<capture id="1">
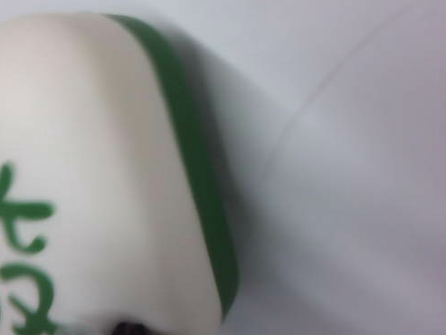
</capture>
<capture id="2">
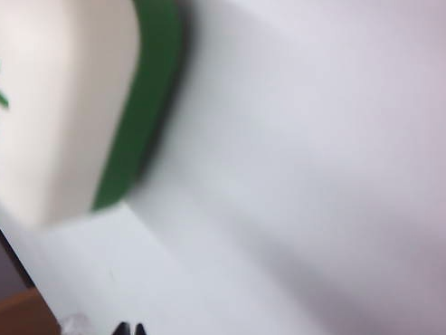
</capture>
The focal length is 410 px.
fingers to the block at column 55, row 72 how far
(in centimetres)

7.4 centimetres

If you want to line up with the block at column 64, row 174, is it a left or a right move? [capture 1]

left

